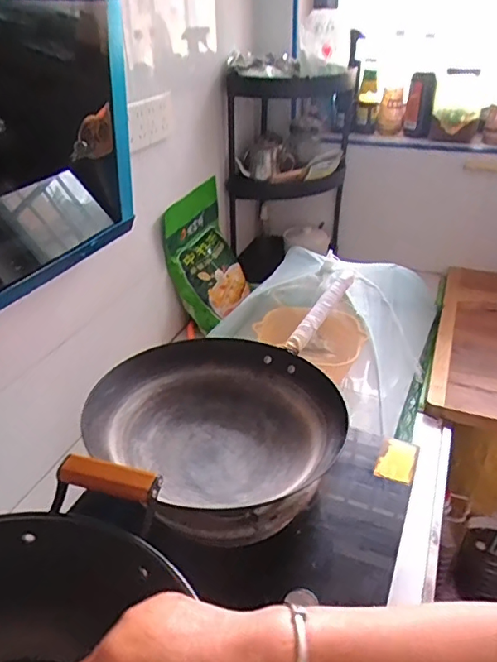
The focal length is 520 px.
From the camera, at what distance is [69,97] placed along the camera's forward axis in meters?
1.547

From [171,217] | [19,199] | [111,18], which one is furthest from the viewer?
[19,199]

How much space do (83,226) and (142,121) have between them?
1112 millimetres

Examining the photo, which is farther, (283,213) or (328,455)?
(283,213)

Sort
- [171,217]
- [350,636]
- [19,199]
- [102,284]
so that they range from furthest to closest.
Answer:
1. [19,199]
2. [171,217]
3. [102,284]
4. [350,636]

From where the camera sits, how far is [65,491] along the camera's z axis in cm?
46.8

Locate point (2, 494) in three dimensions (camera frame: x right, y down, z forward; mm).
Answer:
(-390, 259, 821)

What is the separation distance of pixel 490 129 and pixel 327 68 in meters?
0.416

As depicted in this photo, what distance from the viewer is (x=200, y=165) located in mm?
1266

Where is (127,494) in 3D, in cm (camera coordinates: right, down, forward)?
(-10.5, 14.2, 45.2)

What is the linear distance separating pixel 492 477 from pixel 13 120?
1759mm

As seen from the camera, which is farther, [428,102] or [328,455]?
[428,102]

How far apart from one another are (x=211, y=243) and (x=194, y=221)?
0.064 m

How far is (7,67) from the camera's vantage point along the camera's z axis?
60.06 inches

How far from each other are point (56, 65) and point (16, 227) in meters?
1.083

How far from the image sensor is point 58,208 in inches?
76.08

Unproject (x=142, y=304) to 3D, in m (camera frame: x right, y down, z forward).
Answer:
(-0.214, -0.054, 1.044)

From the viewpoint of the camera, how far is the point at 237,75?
1.194 metres

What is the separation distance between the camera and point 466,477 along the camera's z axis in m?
1.366

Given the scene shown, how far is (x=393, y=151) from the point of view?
1308mm

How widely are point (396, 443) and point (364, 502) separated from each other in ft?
0.402

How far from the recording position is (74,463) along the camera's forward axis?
0.472m

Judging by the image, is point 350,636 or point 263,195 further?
point 263,195
